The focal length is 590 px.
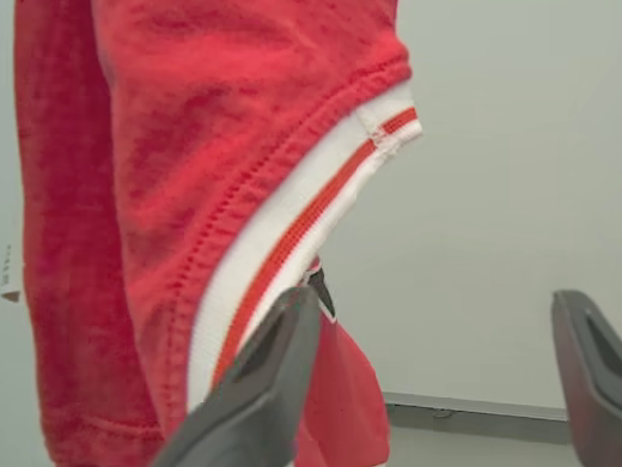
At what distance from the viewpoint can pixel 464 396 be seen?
832 mm

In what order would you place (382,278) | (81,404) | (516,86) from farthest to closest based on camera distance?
1. (382,278)
2. (516,86)
3. (81,404)

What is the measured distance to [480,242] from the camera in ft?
2.44

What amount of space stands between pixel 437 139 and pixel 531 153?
0.12 m

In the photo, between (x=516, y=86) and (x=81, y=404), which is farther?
(x=516, y=86)

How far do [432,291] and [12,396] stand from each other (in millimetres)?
536

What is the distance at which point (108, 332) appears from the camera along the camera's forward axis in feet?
0.58

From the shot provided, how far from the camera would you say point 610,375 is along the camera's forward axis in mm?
76

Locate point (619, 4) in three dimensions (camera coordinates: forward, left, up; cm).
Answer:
(58.5, -31.7, 24.0)

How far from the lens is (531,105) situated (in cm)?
65.9

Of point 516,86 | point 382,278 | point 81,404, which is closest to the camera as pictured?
point 81,404

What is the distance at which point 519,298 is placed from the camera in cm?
74.0

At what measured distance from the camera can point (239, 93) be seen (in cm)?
13.0

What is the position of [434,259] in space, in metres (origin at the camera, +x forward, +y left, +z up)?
(0.782, -0.169, -0.033)

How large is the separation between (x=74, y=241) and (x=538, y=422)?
0.88 m

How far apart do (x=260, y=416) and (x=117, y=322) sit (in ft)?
0.33

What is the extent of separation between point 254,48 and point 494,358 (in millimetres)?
738

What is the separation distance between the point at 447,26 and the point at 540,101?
0.441 ft

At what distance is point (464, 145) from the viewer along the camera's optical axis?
71.3 cm

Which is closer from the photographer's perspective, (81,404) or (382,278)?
(81,404)

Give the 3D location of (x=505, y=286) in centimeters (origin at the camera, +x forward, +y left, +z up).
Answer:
(74.5, -25.8, -6.8)

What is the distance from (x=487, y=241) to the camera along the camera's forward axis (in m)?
0.74
